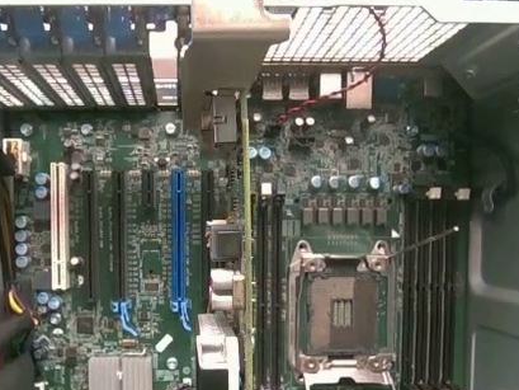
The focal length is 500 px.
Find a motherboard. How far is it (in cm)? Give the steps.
Pixel: (130, 214)
Opposite edges: (17, 259), (465, 273)
Size in the image = sqrt((465 - 17)^2 + (273 - 259)^2) = 448 px
Actual size ≈ 31.7 cm
Distance = focal length * actual size / size in the image = 500 * 31.7 / 448 = 35.4 cm
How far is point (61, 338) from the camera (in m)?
0.354
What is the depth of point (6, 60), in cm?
24.4
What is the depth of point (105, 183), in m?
0.349
